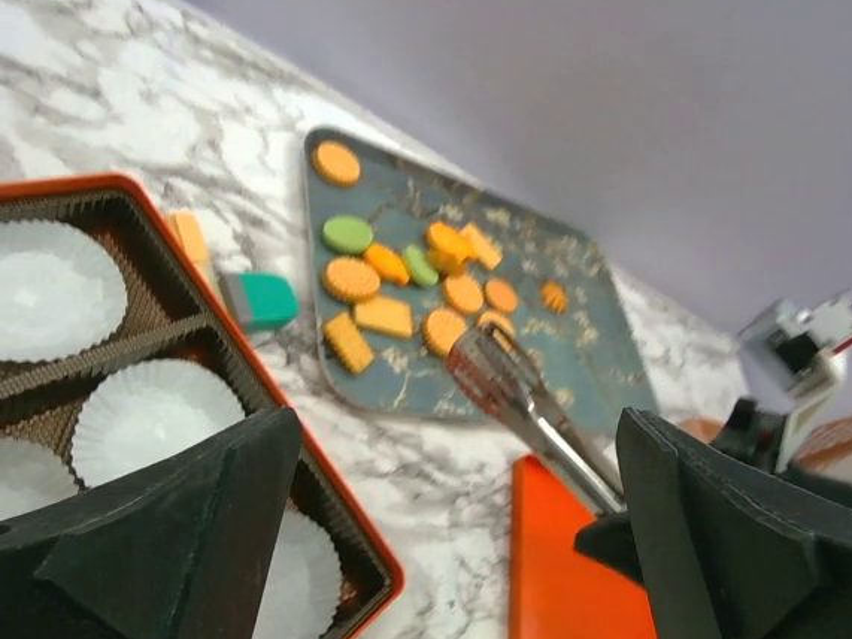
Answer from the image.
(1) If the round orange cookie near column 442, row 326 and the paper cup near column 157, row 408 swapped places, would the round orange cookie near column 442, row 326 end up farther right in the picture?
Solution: no
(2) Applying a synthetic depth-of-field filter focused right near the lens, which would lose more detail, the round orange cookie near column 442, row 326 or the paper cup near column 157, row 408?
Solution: the round orange cookie
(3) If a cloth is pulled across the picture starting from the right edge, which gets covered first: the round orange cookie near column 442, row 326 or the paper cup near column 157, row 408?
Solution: the round orange cookie
